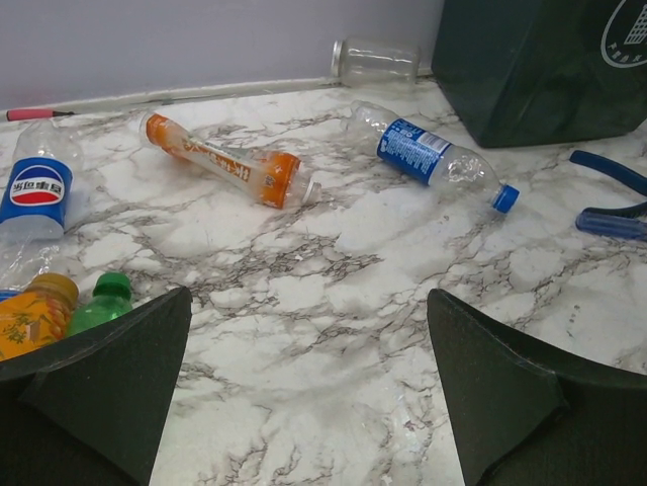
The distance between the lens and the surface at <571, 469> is 66mm.
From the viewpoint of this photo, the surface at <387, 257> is 435mm away.
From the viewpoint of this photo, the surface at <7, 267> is 390mm away.
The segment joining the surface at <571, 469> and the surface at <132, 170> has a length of 527mm.
